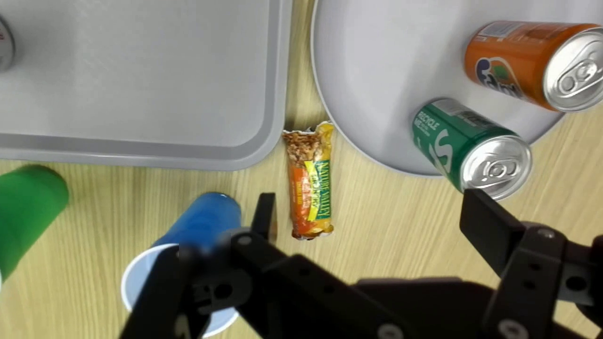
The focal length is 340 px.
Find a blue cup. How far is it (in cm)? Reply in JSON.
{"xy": [210, 218], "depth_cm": 30.9}
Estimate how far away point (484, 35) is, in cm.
29.1
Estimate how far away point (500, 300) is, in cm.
7.6
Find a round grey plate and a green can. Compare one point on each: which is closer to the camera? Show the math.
Round grey plate: pixel (388, 43), depth ~ 30.9 cm
Green can: pixel (476, 151), depth ~ 24.1 cm
Depths: 24.1 < 30.9
Answer: green can
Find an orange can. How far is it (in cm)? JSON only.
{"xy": [534, 60], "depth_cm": 22.7}
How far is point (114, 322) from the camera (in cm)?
42.9
